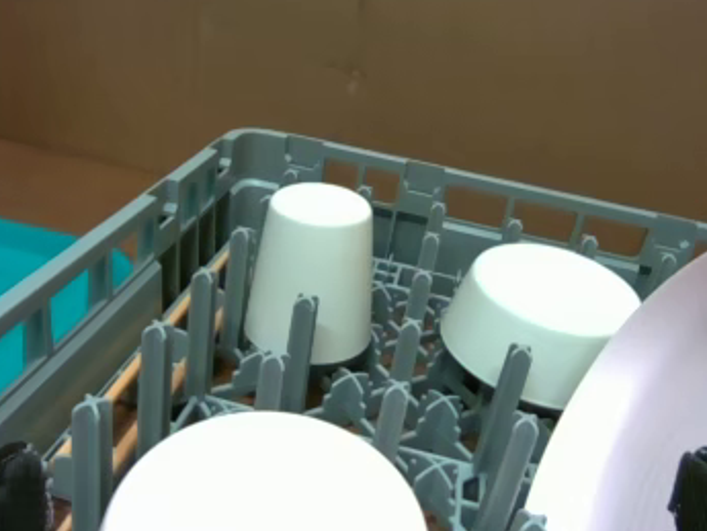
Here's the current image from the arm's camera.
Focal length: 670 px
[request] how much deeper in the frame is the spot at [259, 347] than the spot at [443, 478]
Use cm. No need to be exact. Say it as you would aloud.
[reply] Six centimetres
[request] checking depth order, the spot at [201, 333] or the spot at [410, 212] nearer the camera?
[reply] The spot at [201, 333]
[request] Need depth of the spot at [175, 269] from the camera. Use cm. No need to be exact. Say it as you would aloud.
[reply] Forty-two centimetres
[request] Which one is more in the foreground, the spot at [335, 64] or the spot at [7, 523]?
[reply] The spot at [7, 523]
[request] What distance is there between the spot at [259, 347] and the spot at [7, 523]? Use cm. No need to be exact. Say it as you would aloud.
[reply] Twenty-nine centimetres
